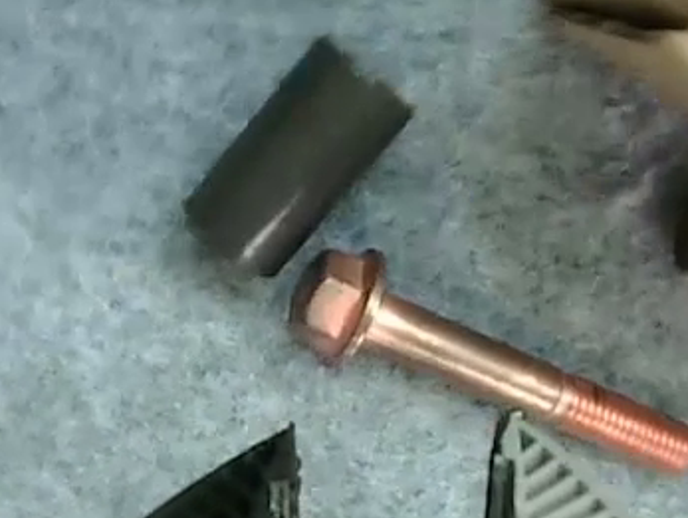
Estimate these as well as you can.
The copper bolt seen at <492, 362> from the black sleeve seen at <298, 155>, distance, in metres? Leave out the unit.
0.048
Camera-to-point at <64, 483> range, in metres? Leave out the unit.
0.159
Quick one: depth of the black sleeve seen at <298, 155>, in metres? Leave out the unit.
0.128
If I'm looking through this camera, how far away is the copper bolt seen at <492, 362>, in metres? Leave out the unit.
0.146
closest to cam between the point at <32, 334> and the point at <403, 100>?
point at <403, 100>
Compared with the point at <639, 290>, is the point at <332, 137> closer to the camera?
yes
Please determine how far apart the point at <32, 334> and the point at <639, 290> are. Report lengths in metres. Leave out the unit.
0.102
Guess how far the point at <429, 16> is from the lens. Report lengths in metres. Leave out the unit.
0.138
